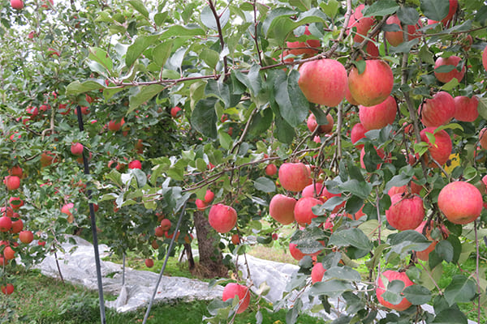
Question: I want to know how far the green leaf at (290,99) is from point (318,27). No need to be exact. Tell me briefly.
Answer: A string stretched from the green leaf at (290,99) to point (318,27) would measure 16 centimetres.

Question: distance from camera to the green leaf at (290,99)? No need to be exact. Tell me briefly.
Answer: Measured from the camera, the green leaf at (290,99) is 75 centimetres away.

Question: Estimate depth: point (276,94). No need to be exact. Tell me briefly.
Answer: Point (276,94) is at a depth of 75 centimetres.

Question: Could you estimate how far point (374,151) is from the camera? No need to be exact. Tell me briefly.
Answer: Point (374,151) sits 97 centimetres from the camera.

Question: distance from point (374,151) to point (276,94)? No need to be exact. Tell me briefly.
Answer: The direct distance between point (374,151) and point (276,94) works out to 31 centimetres.

Question: How do point (475,108) and point (318,27) compare, which is closer to the camera? Tell me briefly.
Answer: Out of point (475,108) and point (318,27), closest to the camera is point (318,27).

